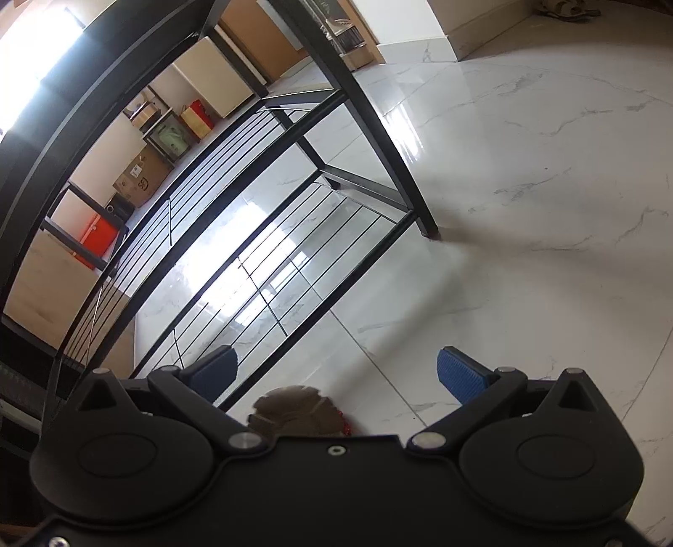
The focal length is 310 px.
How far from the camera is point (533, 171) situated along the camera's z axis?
400 millimetres

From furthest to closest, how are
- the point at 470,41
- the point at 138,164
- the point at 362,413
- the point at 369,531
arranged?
the point at 138,164, the point at 470,41, the point at 362,413, the point at 369,531

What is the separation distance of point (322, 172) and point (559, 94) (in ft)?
1.795

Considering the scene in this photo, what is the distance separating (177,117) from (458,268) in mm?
2885

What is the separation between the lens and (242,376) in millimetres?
492

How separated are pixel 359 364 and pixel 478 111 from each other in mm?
561

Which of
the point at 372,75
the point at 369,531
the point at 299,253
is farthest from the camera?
the point at 372,75

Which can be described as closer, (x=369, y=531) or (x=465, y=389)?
(x=369, y=531)

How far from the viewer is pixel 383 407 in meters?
0.342

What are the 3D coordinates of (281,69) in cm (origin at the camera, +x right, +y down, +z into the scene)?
(-46.4, -165.9, 205.9)

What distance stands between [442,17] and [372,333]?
910 millimetres

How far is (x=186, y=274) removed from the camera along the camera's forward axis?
0.862m

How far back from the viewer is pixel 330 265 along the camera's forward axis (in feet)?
1.719

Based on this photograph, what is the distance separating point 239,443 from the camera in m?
0.055

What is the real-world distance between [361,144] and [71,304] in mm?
938

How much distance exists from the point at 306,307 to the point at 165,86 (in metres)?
2.889

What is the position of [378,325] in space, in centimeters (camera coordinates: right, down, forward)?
(5.2, 6.2, 41.0)

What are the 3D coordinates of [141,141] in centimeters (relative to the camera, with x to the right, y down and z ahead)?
(-178.1, -124.2, 222.0)

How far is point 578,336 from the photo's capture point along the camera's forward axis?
259 mm

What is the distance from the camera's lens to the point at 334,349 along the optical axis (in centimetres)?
42.6

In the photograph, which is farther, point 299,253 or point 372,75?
point 372,75

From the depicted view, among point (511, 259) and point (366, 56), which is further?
point (366, 56)

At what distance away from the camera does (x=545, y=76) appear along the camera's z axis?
0.504 m
